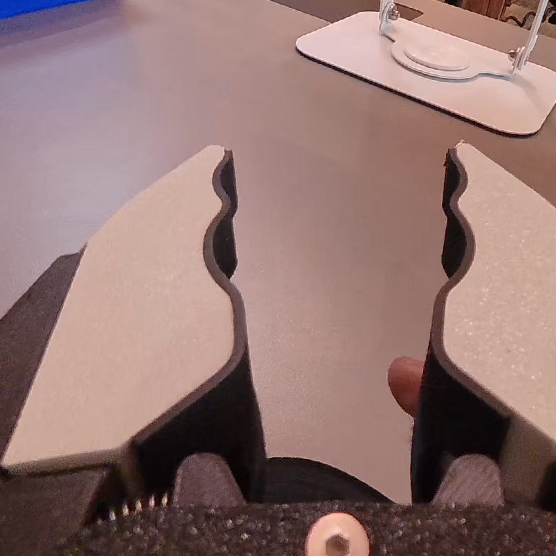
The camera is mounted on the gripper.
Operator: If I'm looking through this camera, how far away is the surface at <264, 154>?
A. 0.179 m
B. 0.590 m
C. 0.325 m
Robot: C
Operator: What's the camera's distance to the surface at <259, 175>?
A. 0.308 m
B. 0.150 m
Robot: A
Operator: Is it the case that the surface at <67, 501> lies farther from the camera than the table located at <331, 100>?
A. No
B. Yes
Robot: A
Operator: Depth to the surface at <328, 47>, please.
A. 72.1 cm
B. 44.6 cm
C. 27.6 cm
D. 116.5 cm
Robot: B
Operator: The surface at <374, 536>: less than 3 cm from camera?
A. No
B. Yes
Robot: A
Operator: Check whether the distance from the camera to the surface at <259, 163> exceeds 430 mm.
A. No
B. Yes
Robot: A
